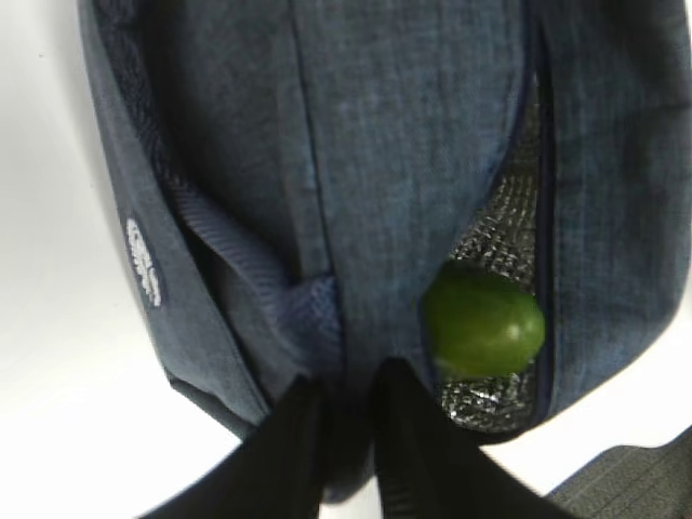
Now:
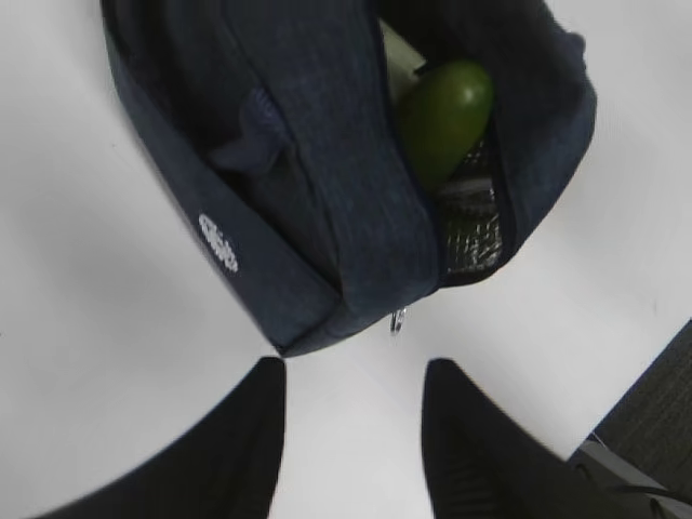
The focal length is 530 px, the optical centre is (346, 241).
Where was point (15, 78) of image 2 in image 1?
out of view
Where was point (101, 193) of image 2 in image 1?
[10, 96]
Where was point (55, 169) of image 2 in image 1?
out of view
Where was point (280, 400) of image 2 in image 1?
on the gripper
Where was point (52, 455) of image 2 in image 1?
out of view
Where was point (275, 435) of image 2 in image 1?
on the gripper
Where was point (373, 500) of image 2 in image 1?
out of view
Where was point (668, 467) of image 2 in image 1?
out of view
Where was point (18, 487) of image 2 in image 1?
out of view
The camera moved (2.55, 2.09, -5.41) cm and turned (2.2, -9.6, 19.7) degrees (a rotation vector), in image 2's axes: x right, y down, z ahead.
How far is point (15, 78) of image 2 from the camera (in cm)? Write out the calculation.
In image 1: out of view, so can't triangulate
Depth ≈ 33.9 cm
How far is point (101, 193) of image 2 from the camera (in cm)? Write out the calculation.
In image 1: (10, 96)
Lens distortion: small
Without the rotation = (10, 96) rotated by (-2.2, 9.6, -19.7) degrees = (101, 225)
Shift in y = 225 - 193 = 32 px
Pixels from centre = 225 - 241 = -16 px
Depth = (focal length · move down - pixels from centre · move ahead) / shift = (530 · 2.09 - (-16) · (-5.41)) / 32 = (1107.7 - 86.56) / 32 = 1021.14 / 32 = 31.9 cm
